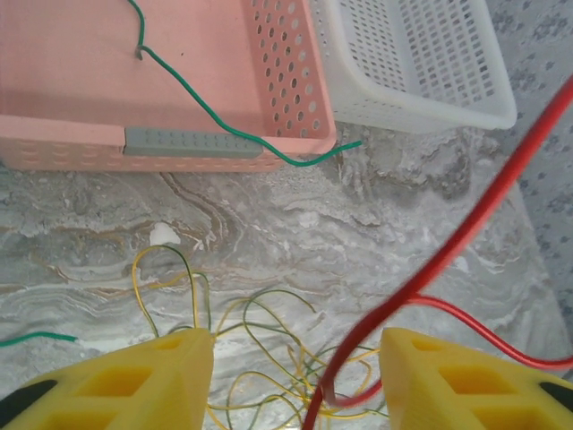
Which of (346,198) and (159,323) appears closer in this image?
(159,323)

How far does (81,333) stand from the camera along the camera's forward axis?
214 mm

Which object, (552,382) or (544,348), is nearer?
(552,382)

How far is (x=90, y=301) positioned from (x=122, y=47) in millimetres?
192

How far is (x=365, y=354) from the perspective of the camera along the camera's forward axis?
32.4 centimetres

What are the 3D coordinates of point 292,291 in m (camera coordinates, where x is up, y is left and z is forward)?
(-0.065, -0.001, 0.301)

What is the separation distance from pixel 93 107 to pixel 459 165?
45.6cm

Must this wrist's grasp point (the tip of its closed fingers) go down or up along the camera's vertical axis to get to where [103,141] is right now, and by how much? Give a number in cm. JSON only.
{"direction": "up", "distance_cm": 7.1}

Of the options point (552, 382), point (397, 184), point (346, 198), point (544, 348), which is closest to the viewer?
point (552, 382)

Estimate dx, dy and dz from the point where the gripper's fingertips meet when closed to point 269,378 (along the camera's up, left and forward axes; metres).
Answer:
(-0.091, 0.018, 0.178)

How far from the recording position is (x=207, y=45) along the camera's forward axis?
31.3 centimetres

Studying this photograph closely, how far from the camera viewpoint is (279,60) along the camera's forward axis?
11.87 inches

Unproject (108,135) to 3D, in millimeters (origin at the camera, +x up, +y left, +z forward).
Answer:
(39, 89, 171)

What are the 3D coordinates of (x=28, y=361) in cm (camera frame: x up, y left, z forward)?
(-8.3, 14.9, 19.7)

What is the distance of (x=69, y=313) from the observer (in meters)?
0.213

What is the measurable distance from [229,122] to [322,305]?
181 millimetres

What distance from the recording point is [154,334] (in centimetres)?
23.6

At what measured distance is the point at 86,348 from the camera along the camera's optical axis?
8.41 inches

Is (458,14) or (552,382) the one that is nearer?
(552,382)

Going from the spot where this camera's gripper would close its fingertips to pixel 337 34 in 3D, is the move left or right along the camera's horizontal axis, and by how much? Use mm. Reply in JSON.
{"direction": "right", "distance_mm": 32}

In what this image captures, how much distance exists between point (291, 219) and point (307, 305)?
7.7 cm

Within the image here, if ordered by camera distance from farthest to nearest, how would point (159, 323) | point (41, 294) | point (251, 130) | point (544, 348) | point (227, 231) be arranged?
point (544, 348)
point (251, 130)
point (227, 231)
point (159, 323)
point (41, 294)

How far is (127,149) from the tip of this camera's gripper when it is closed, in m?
0.139

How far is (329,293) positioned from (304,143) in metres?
0.148

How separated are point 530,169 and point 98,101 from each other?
2.241 feet

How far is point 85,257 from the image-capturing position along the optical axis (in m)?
0.225

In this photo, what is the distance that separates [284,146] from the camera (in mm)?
229
